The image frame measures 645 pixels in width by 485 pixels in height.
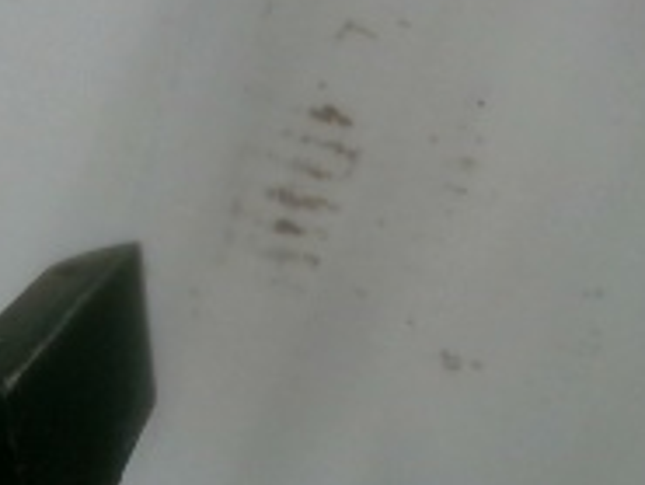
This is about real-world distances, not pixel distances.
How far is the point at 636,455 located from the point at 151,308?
0.637ft

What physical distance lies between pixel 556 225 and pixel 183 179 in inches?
5.64

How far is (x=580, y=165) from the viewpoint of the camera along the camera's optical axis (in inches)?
10.94

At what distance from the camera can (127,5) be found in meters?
0.299

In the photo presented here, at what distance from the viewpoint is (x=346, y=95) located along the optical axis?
288 mm

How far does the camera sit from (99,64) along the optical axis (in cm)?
30.1

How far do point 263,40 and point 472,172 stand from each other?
0.094m

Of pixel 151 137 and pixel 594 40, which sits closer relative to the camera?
pixel 594 40

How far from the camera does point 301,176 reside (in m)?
0.291

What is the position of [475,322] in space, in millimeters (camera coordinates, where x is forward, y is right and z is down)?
(284, 58, 30)

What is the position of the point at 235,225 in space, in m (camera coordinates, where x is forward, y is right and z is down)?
(0.295, -0.033, -0.007)

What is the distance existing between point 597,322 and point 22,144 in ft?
0.768

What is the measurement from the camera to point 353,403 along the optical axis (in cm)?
29.1

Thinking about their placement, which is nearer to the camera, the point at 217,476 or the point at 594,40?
the point at 594,40

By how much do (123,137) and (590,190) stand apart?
18.0 cm

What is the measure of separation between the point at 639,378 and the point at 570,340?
1.16 inches

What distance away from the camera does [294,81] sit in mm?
291

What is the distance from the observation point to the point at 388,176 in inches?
11.30

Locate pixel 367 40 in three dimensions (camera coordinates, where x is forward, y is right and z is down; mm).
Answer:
(287, 17, -76)

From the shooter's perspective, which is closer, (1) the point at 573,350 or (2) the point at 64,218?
(1) the point at 573,350

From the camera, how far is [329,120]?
28.9cm
